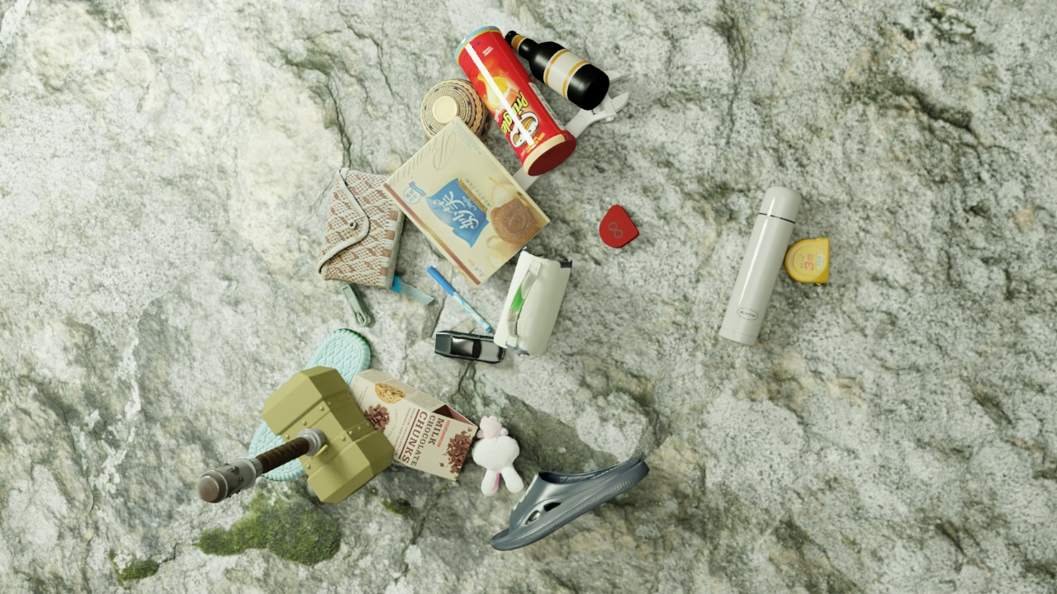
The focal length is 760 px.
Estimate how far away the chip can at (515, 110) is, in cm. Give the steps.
Opposite edges: (466, 36), (557, 166)
True span across the line of sight: about 23.3 cm
Span in pixels = sqrt((557 - 466)^2 + (166 - 36)^2) = 159 px
Depth = focal length * true span / span in pixels = 760 * 23.3 / 159 = 111.4 cm
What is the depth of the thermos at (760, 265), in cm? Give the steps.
Opposite edges: (786, 187), (735, 342)
True span across the line of sight: about 23.0 cm
Span in pixels = sqrt((786 - 735)^2 + (342 - 187)^2) = 163 px
Depth = focal length * true span / span in pixels = 760 * 23.0 / 163 = 107.2 cm
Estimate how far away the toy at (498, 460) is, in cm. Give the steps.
Opposite edges: (483, 416), (494, 495)
True span across the line of sight: about 12.5 cm
Span in pixels = sqrt((494 - 483)^2 + (495 - 416)^2) = 80 px
Depth = focal length * true span / span in pixels = 760 * 12.5 / 80 = 118.8 cm
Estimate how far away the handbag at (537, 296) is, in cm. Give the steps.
Opposite edges: (548, 258), (517, 353)
True span across the line of sight: about 14.3 cm
Span in pixels = sqrt((548 - 517)^2 + (353 - 258)^2) = 100 px
Depth = focal length * true span / span in pixels = 760 * 14.3 / 100 = 108.7 cm
